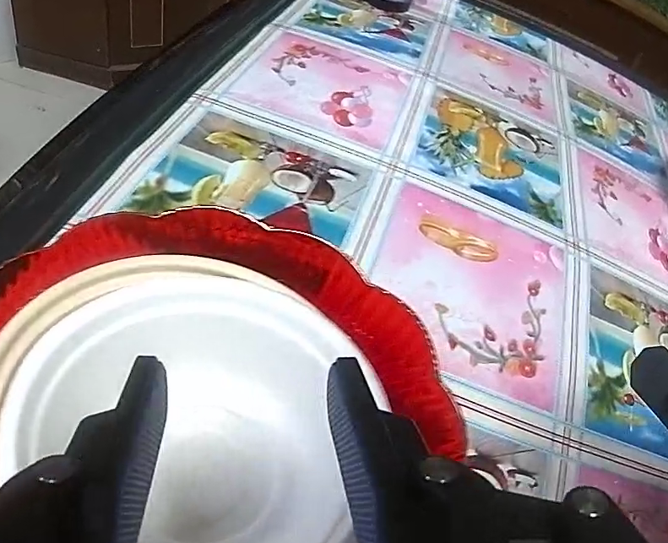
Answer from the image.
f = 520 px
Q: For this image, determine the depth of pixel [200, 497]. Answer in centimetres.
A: Somewhere near 18 centimetres.
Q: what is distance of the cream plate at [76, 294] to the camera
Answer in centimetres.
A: Somewhere near 18 centimetres.
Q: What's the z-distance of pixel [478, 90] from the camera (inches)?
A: Pixel [478, 90] sits about 18 inches away.
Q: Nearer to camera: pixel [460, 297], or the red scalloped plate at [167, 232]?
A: Going with the red scalloped plate at [167, 232].
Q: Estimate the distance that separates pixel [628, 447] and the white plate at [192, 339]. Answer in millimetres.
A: Looks like 245 millimetres.
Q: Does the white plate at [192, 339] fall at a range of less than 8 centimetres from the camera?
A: No
